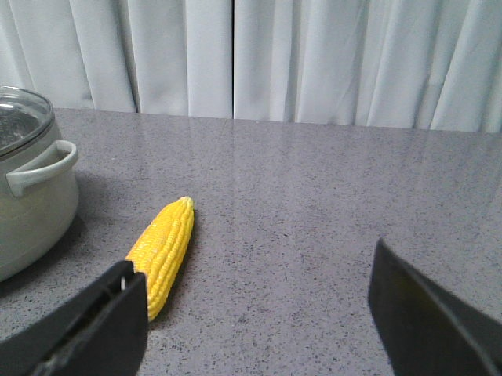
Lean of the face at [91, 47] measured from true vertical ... 3 deg
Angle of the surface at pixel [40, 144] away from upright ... 18 deg
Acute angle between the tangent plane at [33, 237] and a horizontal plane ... 88 deg
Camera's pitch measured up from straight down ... 58 deg
